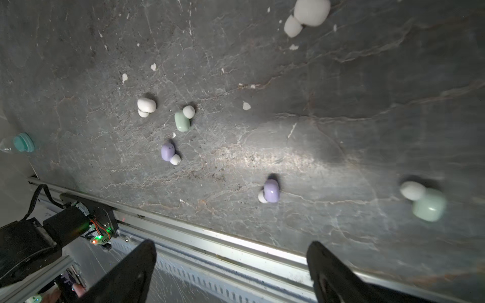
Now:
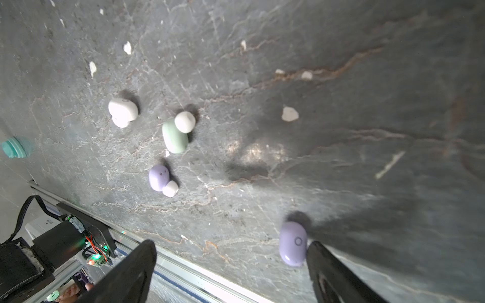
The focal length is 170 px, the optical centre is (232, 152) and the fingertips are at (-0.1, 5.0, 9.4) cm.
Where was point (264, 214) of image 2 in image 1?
[236, 170]
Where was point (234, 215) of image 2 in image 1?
[218, 174]
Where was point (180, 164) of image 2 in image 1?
[183, 142]
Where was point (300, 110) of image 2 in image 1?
[251, 104]
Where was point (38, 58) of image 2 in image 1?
[76, 69]
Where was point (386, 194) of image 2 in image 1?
[293, 146]
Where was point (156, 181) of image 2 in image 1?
[166, 153]
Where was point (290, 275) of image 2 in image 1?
[253, 212]
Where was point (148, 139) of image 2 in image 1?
[161, 126]
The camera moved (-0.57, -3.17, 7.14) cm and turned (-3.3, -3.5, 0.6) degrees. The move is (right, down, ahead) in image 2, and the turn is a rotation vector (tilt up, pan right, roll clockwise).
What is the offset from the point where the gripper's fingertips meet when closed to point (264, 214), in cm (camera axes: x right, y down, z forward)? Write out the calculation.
Same point in image 1: (236, 170)
Lens distortion: small
Corrected for the turn = (236, 170) rotated by (3.3, 3.5, -0.6) degrees = (247, 160)
Shift in y = 160 - 214 = -54 px
Pixels from centre = 160 - 152 = 8 px
Depth = (focal length * move down - pixels from centre * move ahead) / shift = (170 * (-3.17) - 8 * 7.14) / (-54) = (-538.9 - 57.12) / (-54) = -596.02 / (-54) = 11.0 cm
Right of the camera ~ 2.1 cm
Down from the camera ~ 3.8 cm
Offset = (right, down, depth) - fingertips = (2.1, 3.8, 11.0) - (-0.1, 5.0, 9.4) = (2.2, -1.2, 1.6) cm
Would the fingertips close on that exact spot? no
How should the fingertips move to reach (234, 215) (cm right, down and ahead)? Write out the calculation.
Same point in image 1: (218, 174)
Lens distortion: small
Corrected for the turn = (218, 174) rotated by (3.3, 3.5, -0.6) degrees = (229, 164)
Shift in y = 164 - 215 = -51 px
Pixels from centre = 164 - 152 = 12 px
Depth = (focal length * move down - pixels from centre * move ahead) / shift = (170 * (-3.17) - 12 * 7.14) / (-51) = (-538.9 - 85.68) / (-51) = -624.58 / (-51) = 12.2 cm
Right of the camera ~ 0.1 cm
Down from the camera ~ 4.3 cm
Offset = (right, down, depth) - fingertips = (0.1, 4.3, 12.2) - (-0.1, 5.0, 9.4) = (0.2, -0.7, 2.8) cm
Would the fingertips close on that exact spot? no
